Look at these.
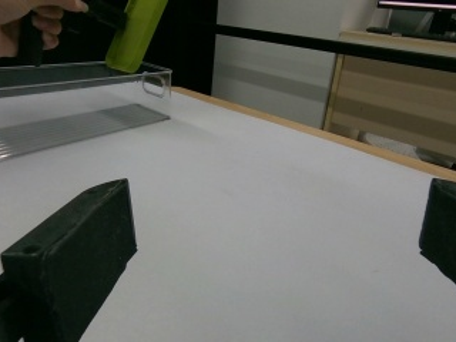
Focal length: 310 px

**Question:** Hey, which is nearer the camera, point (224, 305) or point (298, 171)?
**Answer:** point (224, 305)

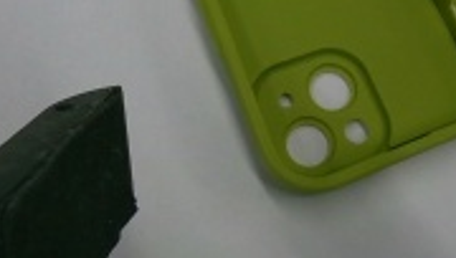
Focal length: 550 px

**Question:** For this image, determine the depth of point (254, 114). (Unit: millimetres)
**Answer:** 155

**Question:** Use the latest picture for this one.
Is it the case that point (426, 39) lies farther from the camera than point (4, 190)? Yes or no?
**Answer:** yes

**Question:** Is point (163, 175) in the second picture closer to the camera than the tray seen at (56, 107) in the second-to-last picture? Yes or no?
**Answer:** yes

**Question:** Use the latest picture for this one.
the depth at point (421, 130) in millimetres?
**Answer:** 161

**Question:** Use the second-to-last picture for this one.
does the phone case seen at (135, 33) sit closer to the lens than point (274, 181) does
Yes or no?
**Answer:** no

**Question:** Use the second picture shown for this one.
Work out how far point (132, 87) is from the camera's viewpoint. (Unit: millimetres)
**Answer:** 163

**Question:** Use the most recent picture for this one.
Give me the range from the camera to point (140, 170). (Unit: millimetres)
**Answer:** 157

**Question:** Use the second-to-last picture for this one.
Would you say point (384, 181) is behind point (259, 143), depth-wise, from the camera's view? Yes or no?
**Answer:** no

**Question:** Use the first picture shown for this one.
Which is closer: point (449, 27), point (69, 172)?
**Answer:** point (69, 172)

